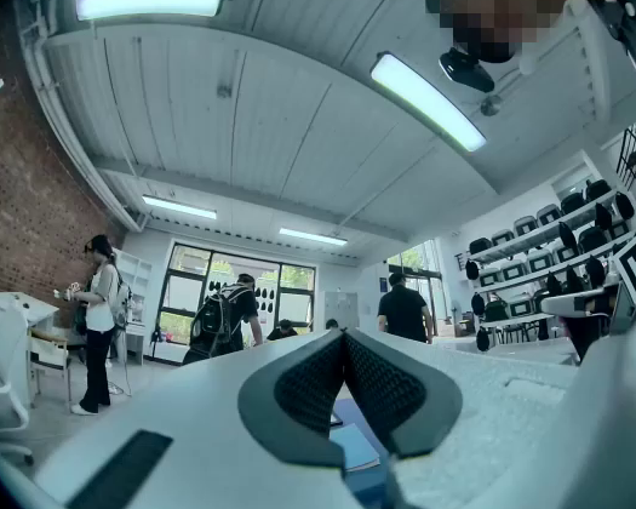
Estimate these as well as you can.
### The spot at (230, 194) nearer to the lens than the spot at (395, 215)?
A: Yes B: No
A

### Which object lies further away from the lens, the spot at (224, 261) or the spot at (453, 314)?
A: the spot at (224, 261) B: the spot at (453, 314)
B

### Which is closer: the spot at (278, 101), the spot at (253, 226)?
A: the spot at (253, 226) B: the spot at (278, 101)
B

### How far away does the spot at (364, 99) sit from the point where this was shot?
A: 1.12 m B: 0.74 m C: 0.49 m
A

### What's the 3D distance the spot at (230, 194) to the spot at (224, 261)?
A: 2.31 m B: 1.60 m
A

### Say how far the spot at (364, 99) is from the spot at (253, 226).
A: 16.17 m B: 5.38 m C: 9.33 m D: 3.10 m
D

